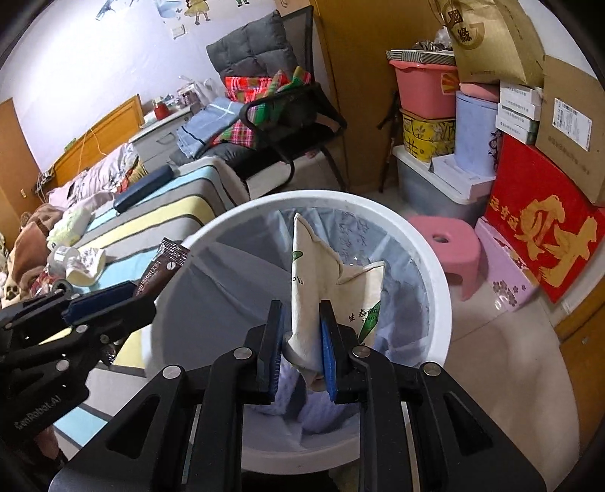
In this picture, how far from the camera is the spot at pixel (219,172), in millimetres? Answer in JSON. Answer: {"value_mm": 389}
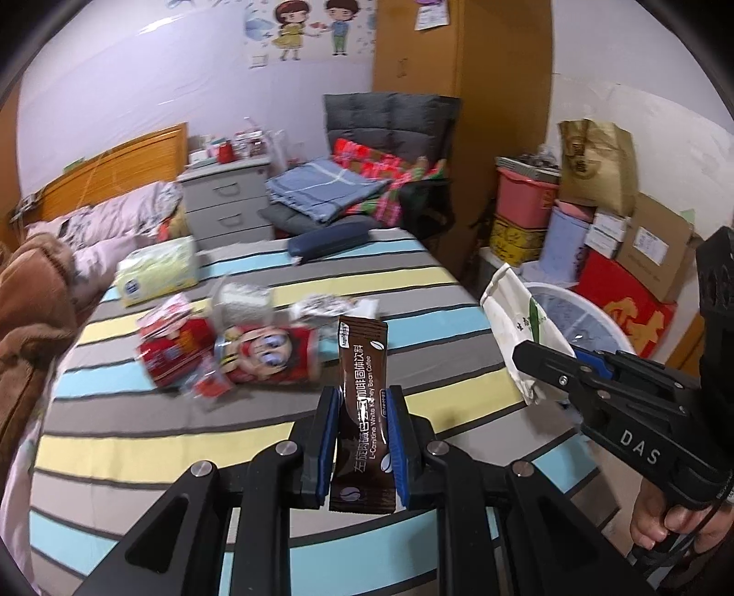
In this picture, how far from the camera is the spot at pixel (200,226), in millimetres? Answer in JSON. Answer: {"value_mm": 985}
